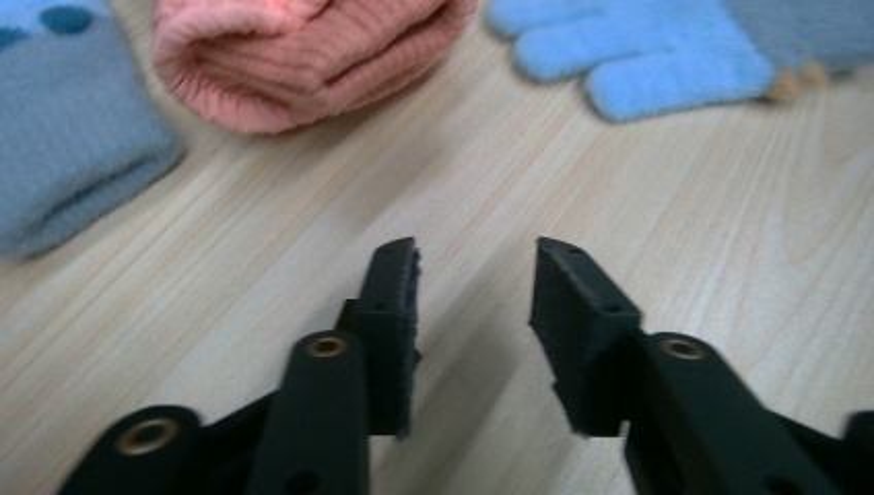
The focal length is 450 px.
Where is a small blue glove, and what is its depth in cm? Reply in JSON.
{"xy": [60, 155], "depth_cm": 12.0}
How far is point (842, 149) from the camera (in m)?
0.150
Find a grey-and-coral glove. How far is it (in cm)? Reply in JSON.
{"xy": [308, 62], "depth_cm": 10.3}
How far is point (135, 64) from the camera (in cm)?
14.8
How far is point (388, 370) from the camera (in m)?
0.074
